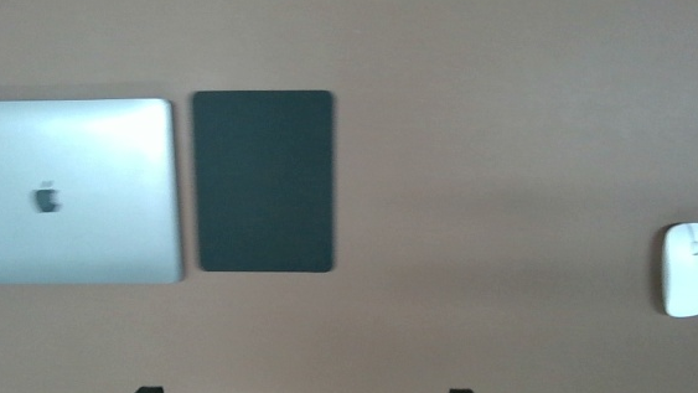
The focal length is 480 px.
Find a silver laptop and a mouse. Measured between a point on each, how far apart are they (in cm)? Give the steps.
Silver laptop: at (55, 190), depth ≈ 55.0 cm
Mouse: at (692, 244), depth ≈ 53.6 cm
Difference in the image plane ≈ 72.8 cm
Depth difference = 55.0 - 53.6 = 1.4 cm
Straight-line distance = √(difference in the image plane² + depth difference²) = √(72.8² + 1.4²) = 72.8 cm
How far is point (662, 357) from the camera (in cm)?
58.6
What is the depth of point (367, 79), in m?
0.531
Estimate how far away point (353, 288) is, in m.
0.574
